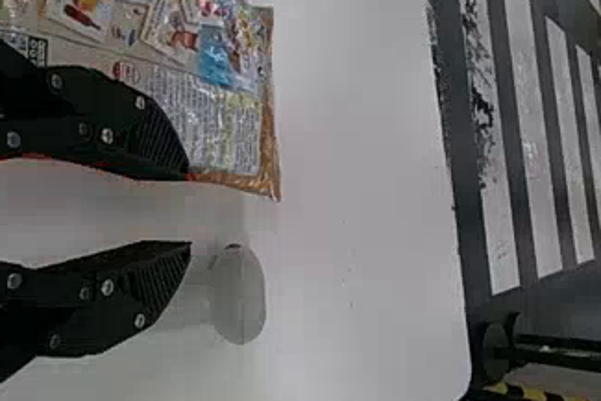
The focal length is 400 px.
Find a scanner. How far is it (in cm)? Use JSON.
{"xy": [239, 294], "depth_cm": 25.4}
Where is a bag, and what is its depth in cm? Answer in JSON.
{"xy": [224, 128], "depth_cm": 28.9}
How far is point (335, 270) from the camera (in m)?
0.414
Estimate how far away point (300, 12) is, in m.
0.423
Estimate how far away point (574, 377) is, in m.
2.071
